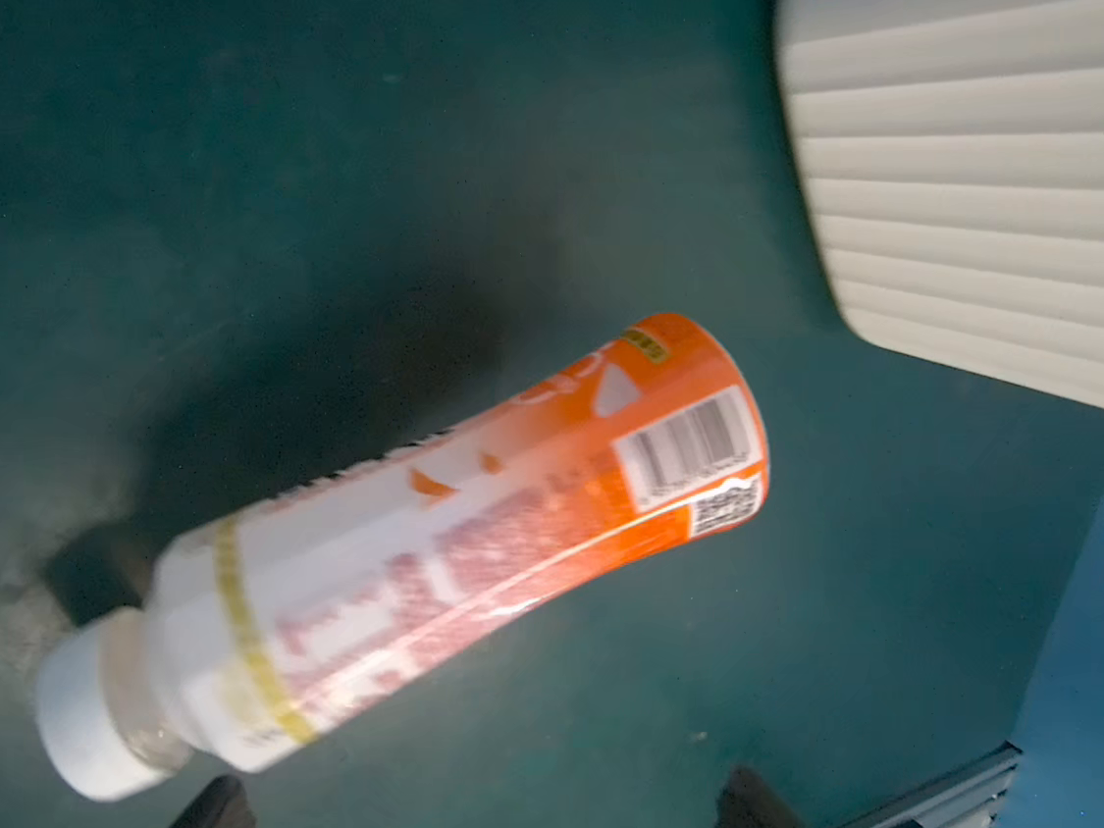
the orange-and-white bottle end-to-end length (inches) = 7.3
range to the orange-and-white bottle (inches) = 5.9
